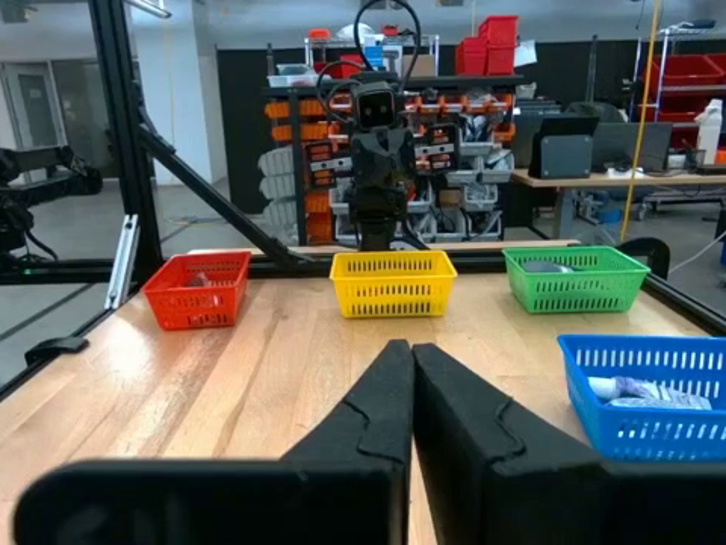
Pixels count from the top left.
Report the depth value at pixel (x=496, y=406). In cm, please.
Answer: around 7.3cm
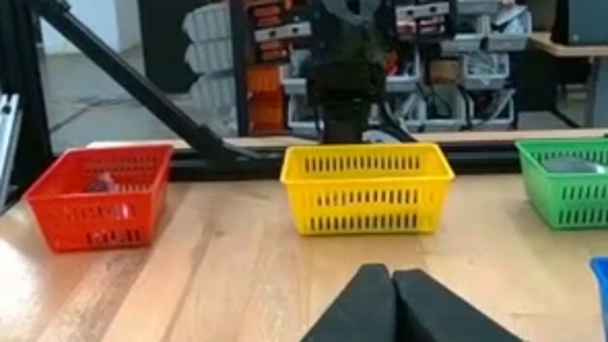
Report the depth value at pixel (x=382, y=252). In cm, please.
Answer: around 57.6cm
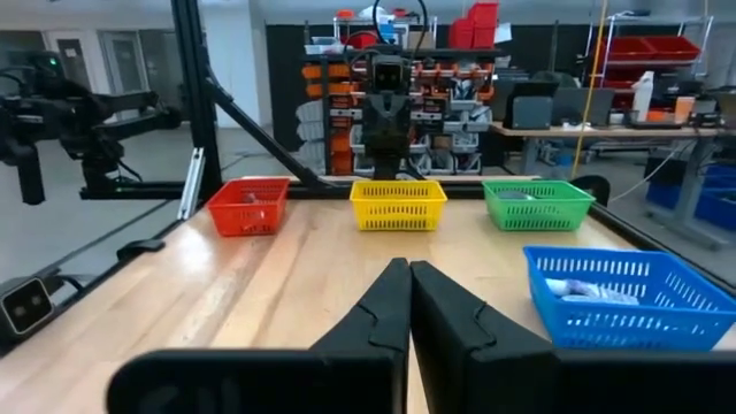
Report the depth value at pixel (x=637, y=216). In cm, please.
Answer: around 263.3cm
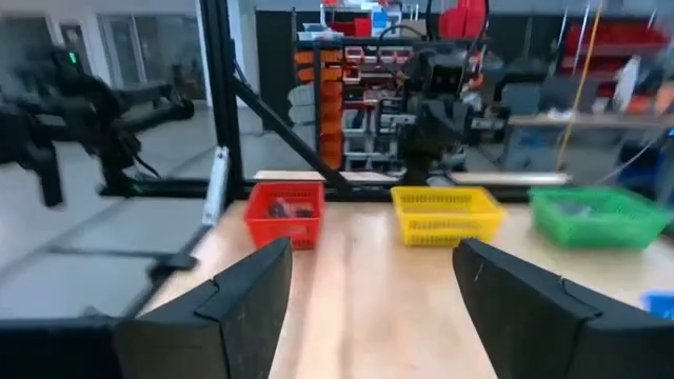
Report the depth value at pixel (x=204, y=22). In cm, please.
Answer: around 56.0cm
